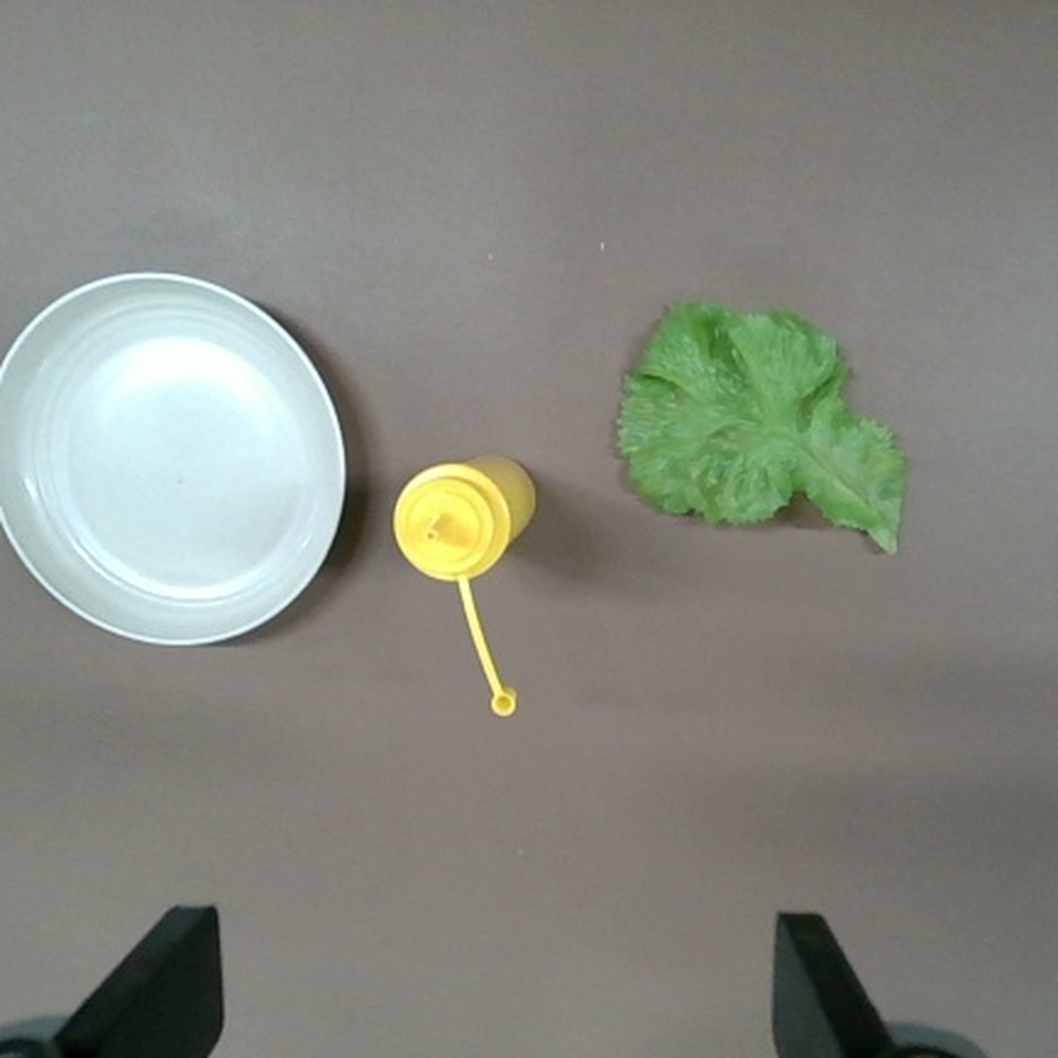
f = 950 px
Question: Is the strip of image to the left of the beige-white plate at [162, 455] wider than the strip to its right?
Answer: No

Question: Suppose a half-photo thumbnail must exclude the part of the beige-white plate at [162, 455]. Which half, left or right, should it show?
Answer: Right

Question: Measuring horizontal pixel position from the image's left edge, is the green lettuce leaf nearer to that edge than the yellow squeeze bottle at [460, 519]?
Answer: No

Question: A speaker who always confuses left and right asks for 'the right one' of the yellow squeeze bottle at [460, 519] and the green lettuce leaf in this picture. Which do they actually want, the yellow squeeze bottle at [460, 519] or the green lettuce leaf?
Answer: The yellow squeeze bottle

